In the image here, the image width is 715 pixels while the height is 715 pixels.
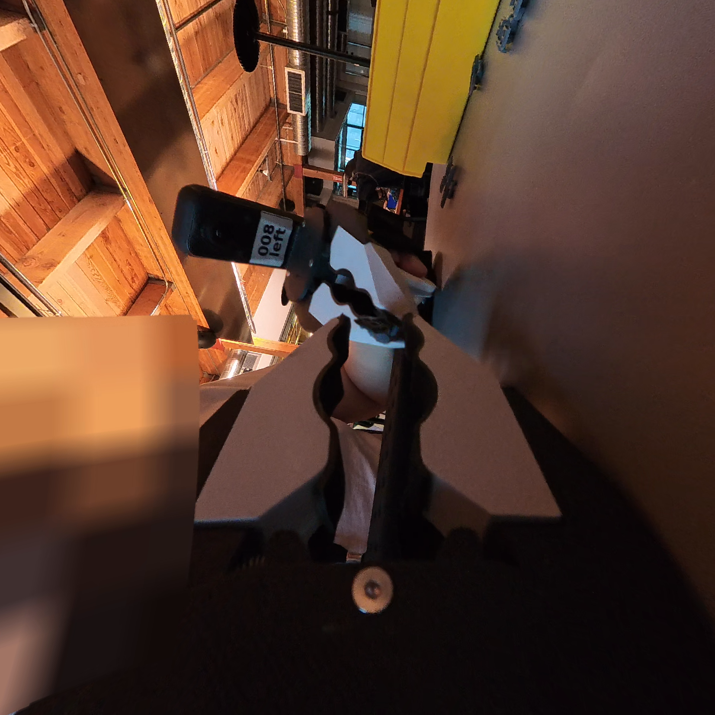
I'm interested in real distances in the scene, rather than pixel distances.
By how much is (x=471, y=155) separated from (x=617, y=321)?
0.853 ft

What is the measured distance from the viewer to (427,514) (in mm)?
75

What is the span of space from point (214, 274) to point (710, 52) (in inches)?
201.88

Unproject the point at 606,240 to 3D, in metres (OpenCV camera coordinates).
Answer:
(0.066, -0.031, 0.087)

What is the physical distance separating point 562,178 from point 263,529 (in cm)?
14.0

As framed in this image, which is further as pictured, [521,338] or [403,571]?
[521,338]

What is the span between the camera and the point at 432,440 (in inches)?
3.09

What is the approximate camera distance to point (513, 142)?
0.178m

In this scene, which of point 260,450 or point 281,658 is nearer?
point 281,658

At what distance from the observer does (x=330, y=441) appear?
3.14 inches

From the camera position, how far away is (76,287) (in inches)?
131.76

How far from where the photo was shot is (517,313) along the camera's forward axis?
134mm

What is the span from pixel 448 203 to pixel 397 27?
0.154 meters

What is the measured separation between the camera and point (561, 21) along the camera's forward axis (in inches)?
5.64

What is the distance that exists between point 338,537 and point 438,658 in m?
0.331

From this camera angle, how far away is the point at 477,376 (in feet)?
0.318

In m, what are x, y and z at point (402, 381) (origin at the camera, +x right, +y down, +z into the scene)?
(0.039, 0.020, 0.290)

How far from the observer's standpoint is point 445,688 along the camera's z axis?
4.2cm

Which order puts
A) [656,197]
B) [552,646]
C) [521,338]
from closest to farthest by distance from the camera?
1. [552,646]
2. [656,197]
3. [521,338]

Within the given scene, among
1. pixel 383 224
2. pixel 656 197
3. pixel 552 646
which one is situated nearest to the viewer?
pixel 552 646

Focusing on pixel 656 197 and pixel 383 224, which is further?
pixel 383 224

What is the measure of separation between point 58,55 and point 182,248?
3473mm

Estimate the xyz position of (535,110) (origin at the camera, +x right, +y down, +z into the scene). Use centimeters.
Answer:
(8.3, -11.6, 15.4)
